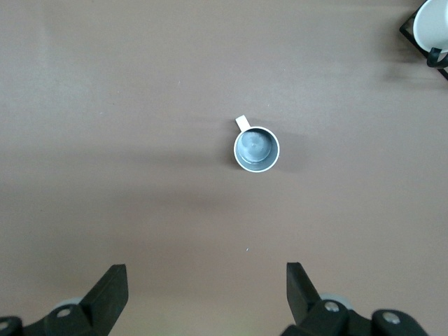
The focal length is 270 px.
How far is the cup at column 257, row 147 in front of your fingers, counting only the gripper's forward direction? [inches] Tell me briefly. Close to 16.8 inches.
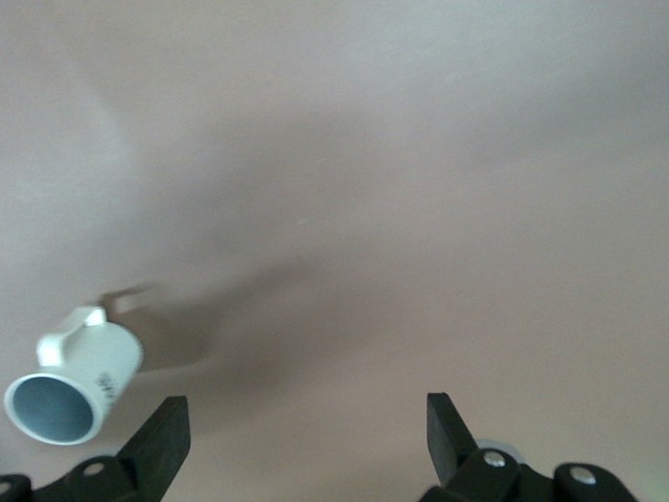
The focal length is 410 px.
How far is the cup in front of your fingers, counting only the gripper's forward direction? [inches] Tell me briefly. Close to 8.6 inches.
